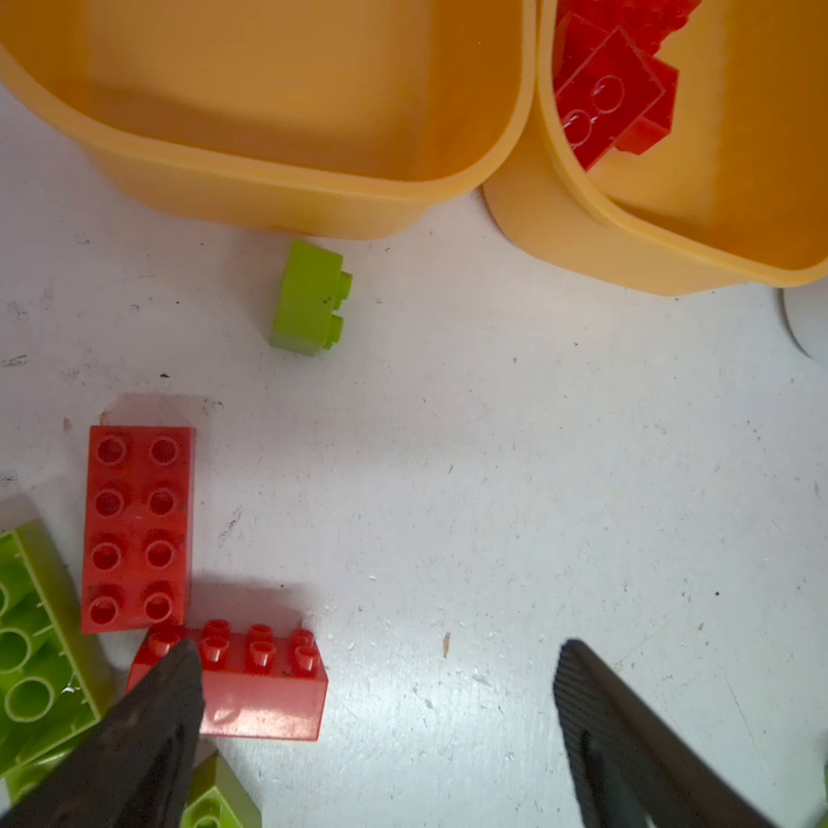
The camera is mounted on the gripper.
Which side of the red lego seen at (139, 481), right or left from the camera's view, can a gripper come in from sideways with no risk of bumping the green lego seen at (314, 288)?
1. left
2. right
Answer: 1
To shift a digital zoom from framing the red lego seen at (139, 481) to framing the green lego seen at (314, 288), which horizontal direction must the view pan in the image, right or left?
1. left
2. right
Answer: 2
